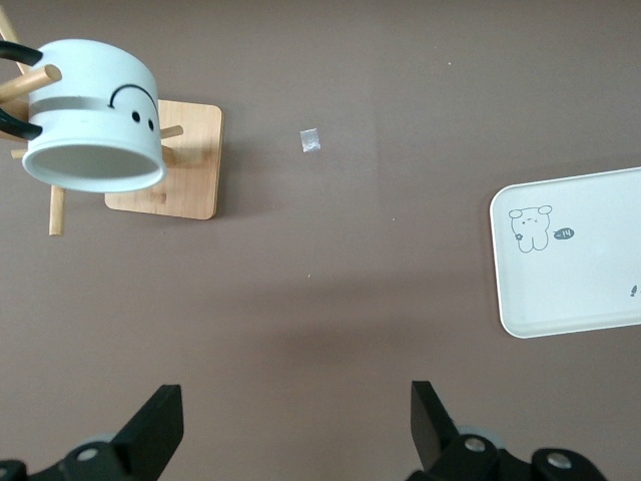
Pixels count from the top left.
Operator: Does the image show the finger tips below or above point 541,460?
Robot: above
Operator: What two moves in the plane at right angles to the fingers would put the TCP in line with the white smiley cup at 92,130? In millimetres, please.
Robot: 144 mm left, 130 mm up
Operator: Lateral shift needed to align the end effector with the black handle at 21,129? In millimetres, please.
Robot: 182 mm left
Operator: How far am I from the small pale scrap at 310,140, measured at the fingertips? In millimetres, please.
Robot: 428 mm
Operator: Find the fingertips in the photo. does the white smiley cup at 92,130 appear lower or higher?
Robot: higher
